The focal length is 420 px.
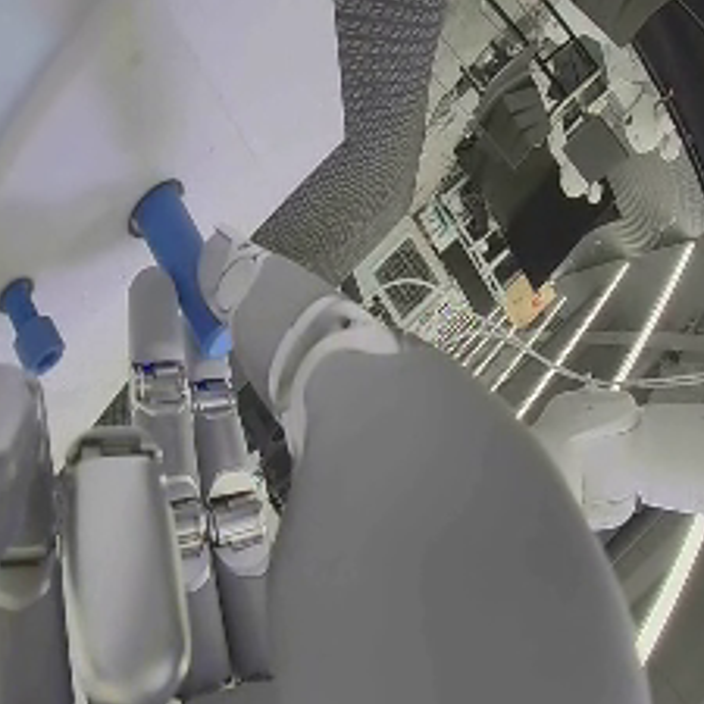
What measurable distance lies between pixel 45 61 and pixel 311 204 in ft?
0.724

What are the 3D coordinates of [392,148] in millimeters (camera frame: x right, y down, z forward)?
(33, -127, 319)

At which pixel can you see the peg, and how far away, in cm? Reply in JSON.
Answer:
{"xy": [170, 255], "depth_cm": 12.2}

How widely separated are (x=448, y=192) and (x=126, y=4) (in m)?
3.269

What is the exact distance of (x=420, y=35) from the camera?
0.202 metres

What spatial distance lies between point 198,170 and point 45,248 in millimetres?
57

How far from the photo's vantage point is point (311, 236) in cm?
32.9

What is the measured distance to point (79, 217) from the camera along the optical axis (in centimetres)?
10.2

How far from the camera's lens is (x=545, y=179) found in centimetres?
259.2

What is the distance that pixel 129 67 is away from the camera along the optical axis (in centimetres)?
8.2

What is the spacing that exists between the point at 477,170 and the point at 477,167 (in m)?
0.016

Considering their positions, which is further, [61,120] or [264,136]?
[264,136]

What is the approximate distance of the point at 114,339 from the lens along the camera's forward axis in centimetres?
17.2

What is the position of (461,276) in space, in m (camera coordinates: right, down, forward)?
(0.887, -0.497, 3.392)

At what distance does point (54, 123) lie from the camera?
0.244 ft

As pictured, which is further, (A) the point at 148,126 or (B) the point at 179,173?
(B) the point at 179,173

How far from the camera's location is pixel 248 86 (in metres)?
0.127

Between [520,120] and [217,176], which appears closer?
[217,176]
